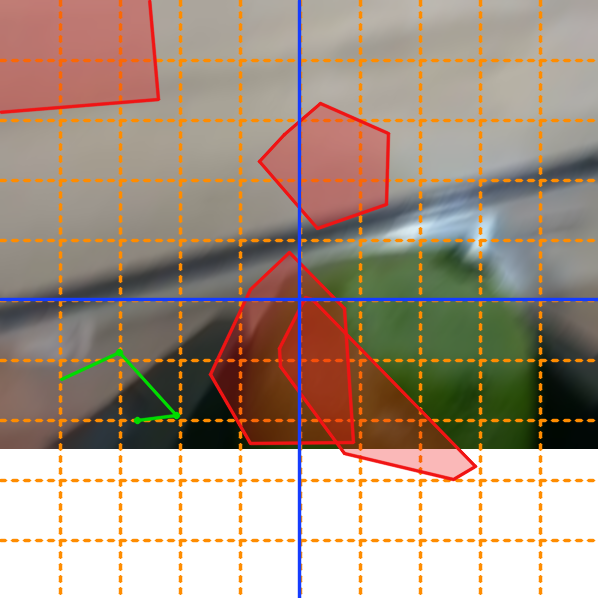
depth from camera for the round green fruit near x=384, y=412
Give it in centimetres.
7.8 cm.
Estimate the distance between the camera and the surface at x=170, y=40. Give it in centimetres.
14.9 cm.
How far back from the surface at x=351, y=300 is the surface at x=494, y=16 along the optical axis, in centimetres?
7.7 cm.
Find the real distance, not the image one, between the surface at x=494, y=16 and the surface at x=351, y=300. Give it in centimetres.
10.9 cm.
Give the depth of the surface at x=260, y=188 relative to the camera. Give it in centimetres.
15.2 cm.
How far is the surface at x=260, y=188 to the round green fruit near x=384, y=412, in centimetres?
8.3 cm.
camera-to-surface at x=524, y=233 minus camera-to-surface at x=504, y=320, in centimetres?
7.8 cm.
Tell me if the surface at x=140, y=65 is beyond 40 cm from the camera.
Nope.
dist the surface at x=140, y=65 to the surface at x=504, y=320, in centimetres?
10.2 cm.
